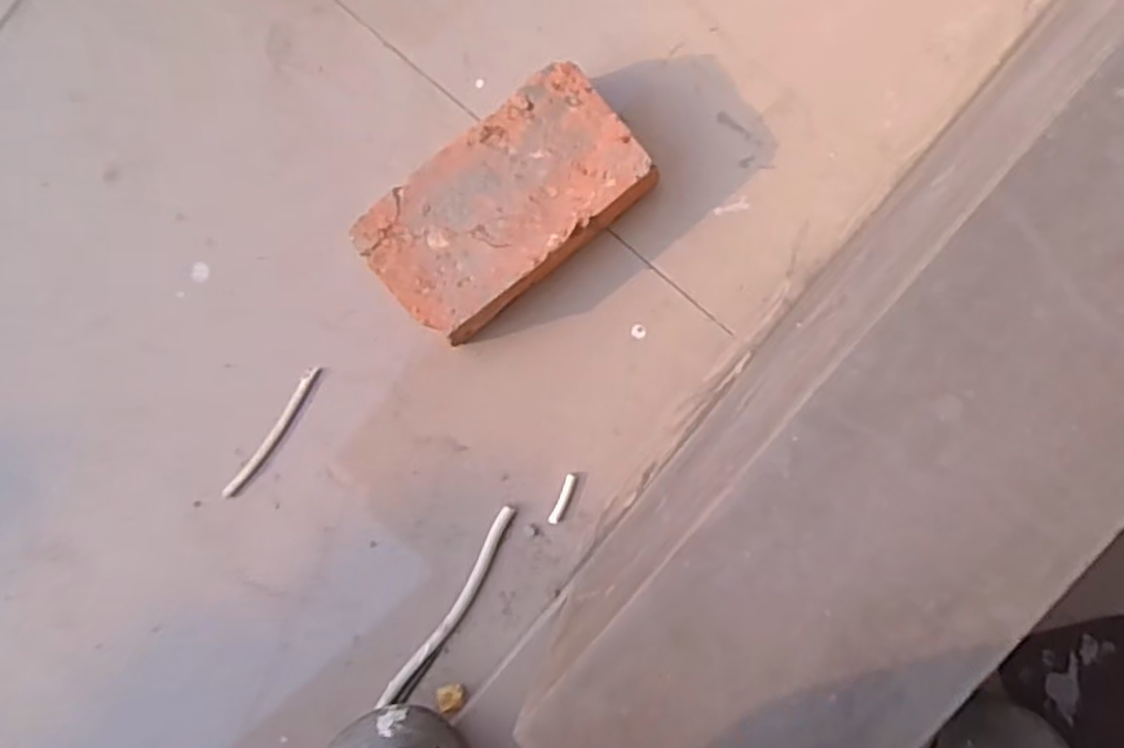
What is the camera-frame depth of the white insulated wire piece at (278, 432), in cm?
57.3
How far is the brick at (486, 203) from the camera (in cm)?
53.7
